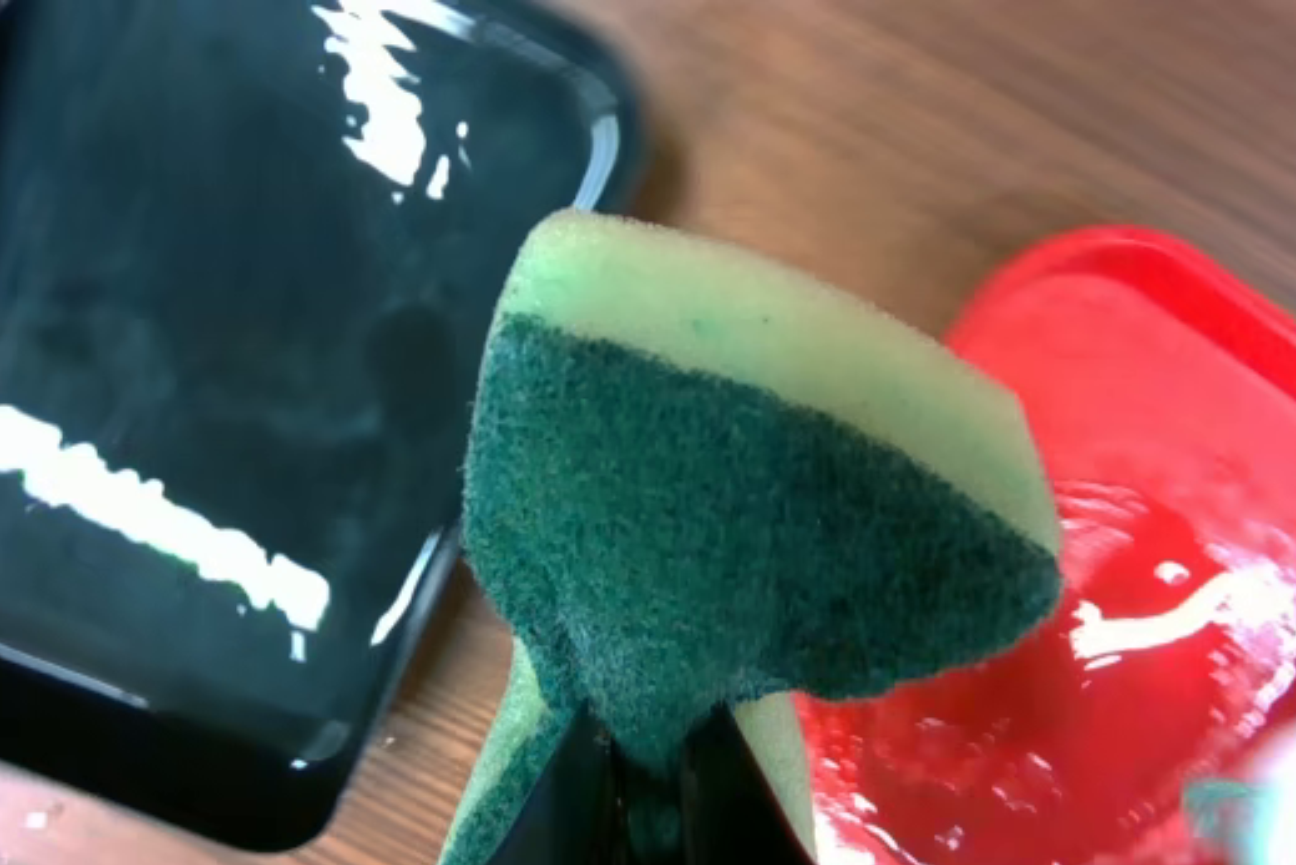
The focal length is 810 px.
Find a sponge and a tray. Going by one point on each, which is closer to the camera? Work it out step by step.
Sponge: at (763, 527), depth ≈ 7.8 cm
Tray: at (1249, 474), depth ≈ 27.1 cm
Comparison: 7.8 < 27.1
Closer: sponge
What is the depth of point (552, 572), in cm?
8.0
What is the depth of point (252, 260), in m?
0.245
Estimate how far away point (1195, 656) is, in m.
0.290
